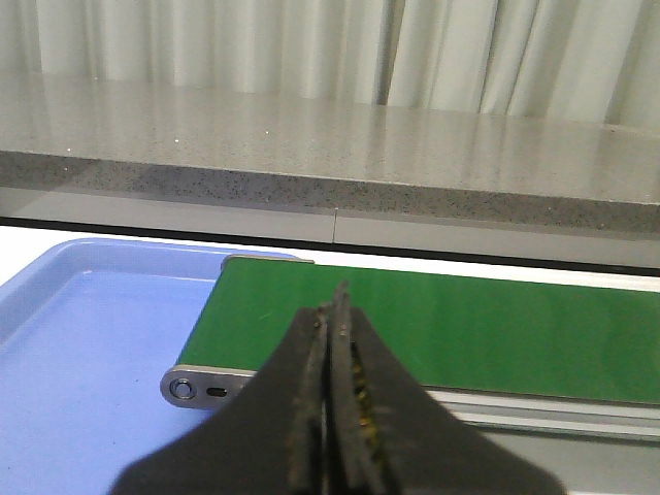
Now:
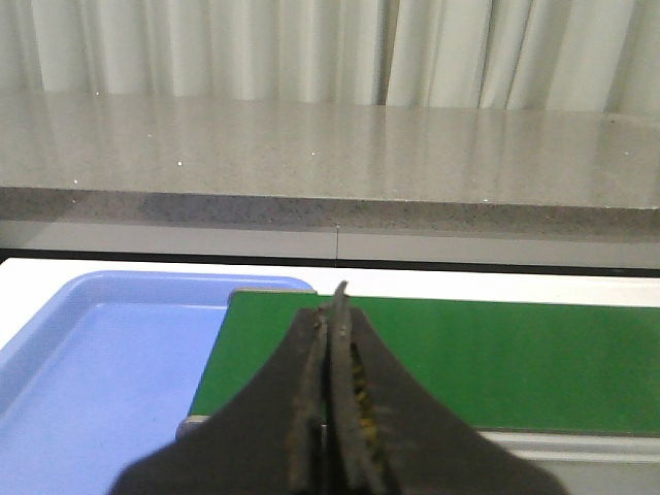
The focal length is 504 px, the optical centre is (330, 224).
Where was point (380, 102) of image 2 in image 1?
[380, 102]
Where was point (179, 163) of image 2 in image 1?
[176, 140]
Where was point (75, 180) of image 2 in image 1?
[69, 149]
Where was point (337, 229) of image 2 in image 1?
[336, 211]
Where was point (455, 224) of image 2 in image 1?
[455, 211]
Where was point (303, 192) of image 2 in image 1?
[302, 171]
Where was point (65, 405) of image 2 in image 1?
[43, 364]
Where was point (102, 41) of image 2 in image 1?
[105, 26]
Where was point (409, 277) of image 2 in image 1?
[407, 264]
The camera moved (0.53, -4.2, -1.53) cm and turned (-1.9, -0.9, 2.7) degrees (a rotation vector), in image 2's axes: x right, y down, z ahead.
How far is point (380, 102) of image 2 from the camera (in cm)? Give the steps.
In image 1: (380, 102)
Lens distortion: small
With the camera's turn undone = (380, 102) rotated by (1.9, 0.9, -2.7) degrees = (382, 82)
Disparity in y = 82 − 102 = -20 px
Pixels from centre = 82 − 224 = -142 px
Depth = (focal length × move down − pixels from centre × move ahead) / disparity = (504 × (-4.2) − (-142) × (-1.53)) / (-20) = (-2116.8 − 217.26) / (-20) = -2334.06 / (-20) = 116.7 cm
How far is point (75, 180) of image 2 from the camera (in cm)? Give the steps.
In image 1: (69, 149)
Lens distortion: small
With the camera's turn undone = (69, 149) rotated by (1.9, 0.9, -2.7) degrees = (74, 145)
Disparity in y = 145 − 180 = -35 px
Pixels from centre = 145 − 224 = -79 px
Depth = (focal length × move down − pixels from centre × move ahead) / disparity = (504 × (-4.2) − (-79) × (-1.53)) / (-35) = (-2116.8 − 120.87) / (-35) = -2237.67 / (-35) = 63.9 cm
